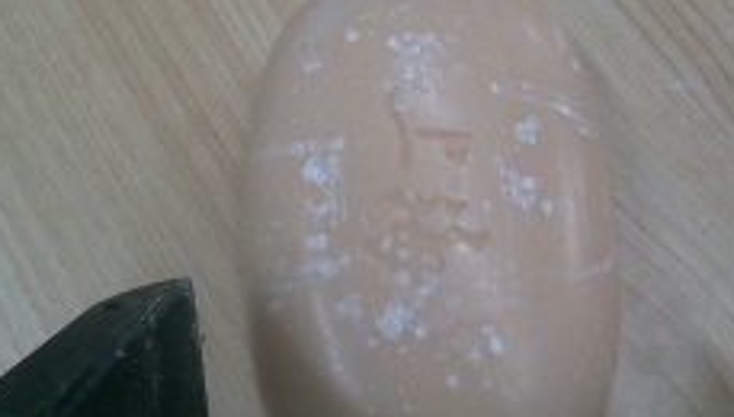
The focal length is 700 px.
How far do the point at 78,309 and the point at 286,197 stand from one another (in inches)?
2.05

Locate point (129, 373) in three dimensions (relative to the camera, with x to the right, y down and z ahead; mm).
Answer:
(-25, 18, 77)

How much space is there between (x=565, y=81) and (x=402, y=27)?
2.7 centimetres

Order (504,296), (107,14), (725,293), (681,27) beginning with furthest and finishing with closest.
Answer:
1. (107,14)
2. (681,27)
3. (725,293)
4. (504,296)

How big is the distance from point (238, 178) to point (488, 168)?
0.180ft

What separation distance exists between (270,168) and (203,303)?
0.111 ft

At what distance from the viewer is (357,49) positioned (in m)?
0.111

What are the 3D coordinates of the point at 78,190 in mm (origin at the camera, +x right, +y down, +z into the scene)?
(-54, -3, 141)

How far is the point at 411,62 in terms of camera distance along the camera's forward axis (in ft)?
0.354

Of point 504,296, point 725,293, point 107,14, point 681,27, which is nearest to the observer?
point 504,296

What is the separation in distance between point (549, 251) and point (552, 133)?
1.9cm

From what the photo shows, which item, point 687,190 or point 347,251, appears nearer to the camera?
point 347,251

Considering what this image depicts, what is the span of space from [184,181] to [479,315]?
6.9 cm

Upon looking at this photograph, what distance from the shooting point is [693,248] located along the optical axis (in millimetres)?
118

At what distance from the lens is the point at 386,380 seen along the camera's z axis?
9.3cm

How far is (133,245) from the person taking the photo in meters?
0.134

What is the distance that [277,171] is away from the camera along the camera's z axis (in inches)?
4.22

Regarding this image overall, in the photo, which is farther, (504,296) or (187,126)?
(187,126)

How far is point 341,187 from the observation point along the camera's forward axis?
0.103 meters

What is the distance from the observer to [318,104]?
109mm

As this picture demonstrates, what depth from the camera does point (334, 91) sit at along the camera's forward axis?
0.109m

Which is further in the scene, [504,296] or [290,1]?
[290,1]

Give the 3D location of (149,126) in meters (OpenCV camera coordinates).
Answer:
(-0.042, -0.015, 0.143)
